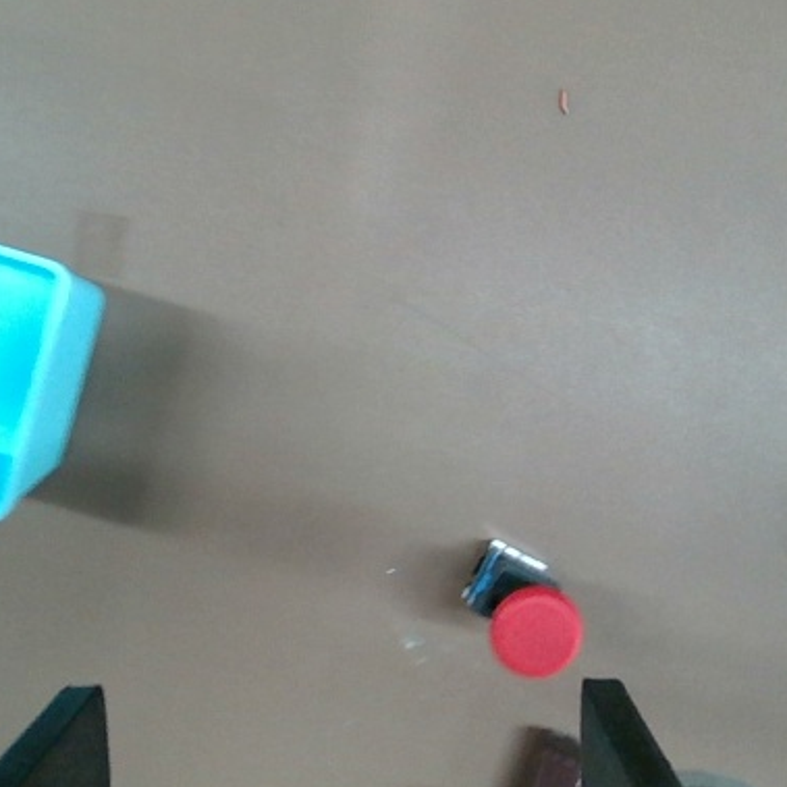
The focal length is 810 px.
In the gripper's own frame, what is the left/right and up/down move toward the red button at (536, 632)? right: 68 millimetres and down: 52 millimetres
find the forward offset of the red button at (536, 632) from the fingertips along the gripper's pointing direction 171 millimetres
